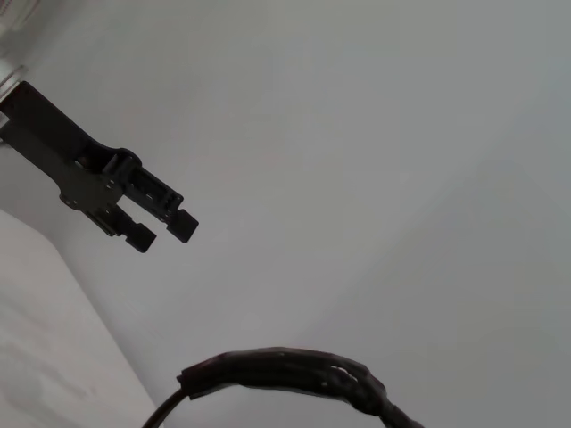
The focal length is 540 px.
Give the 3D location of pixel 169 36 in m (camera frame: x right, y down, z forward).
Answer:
(-0.192, -0.282, 0.854)

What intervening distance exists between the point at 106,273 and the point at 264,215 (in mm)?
246

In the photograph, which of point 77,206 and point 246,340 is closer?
point 77,206

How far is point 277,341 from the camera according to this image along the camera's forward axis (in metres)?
0.57

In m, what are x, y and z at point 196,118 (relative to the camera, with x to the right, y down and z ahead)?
(-0.132, -0.136, 0.756)

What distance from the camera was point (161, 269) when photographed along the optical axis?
0.68m

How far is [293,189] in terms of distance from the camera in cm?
63.3

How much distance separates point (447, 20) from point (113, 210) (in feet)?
1.41

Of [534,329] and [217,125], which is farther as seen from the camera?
[217,125]

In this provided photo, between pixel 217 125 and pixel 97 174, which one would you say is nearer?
pixel 97 174

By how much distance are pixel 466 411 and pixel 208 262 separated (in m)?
0.33

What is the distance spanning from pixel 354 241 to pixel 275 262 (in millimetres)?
96

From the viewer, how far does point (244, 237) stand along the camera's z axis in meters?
0.64

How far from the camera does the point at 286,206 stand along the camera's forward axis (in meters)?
0.63

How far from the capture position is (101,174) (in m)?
0.36

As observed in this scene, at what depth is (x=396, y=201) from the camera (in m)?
0.56

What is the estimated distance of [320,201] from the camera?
60.8cm

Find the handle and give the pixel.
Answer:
(285, 374)
